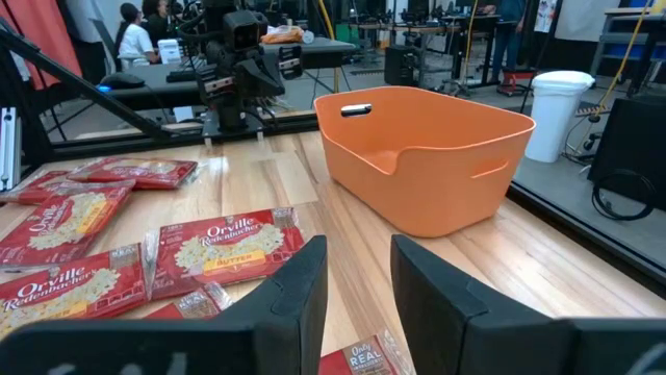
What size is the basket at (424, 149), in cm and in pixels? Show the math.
Physical size ≈ 23.9 cm
Opposite edges: (323, 138), (507, 184)
Size in the image = sqrt((507 - 323)^2 + (184 - 138)^2) = 190 px
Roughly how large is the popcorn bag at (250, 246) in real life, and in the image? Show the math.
Physical size ≈ 15.5 cm
Opposite edges: (157, 263), (302, 237)
Size in the image = sqrt((302 - 157)^2 + (263 - 237)^2) = 147 px
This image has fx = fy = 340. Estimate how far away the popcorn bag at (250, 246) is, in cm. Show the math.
Distance = focal length * physical size / size in the image = 340 * 15.5 / 147 = 35.9 cm
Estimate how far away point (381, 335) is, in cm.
28.1
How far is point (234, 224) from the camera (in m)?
0.403
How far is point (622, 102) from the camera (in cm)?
205.3
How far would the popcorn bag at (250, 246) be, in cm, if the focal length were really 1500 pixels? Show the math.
Distance = focal length * physical size / size in the image = 1500 * 15.5 / 147 = 158.2 cm
